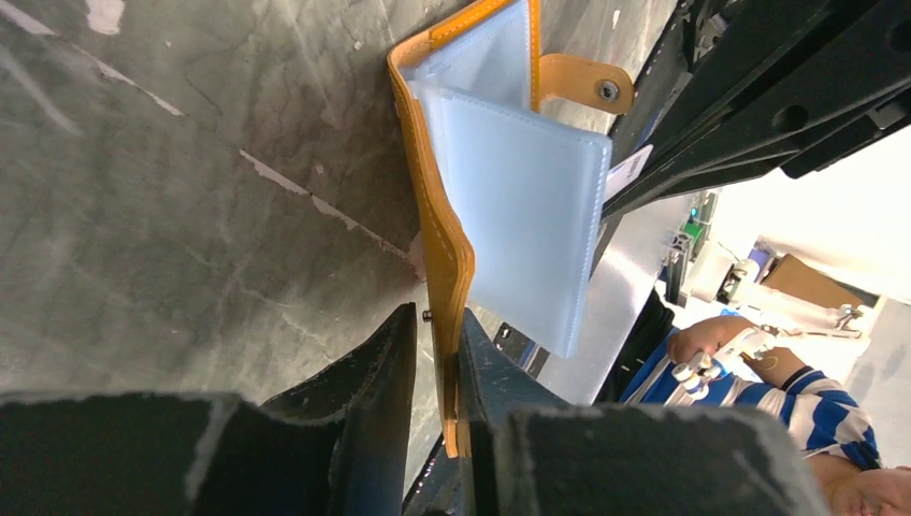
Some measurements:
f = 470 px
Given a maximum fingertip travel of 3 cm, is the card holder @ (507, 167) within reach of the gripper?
No
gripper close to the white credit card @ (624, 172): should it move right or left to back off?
Left
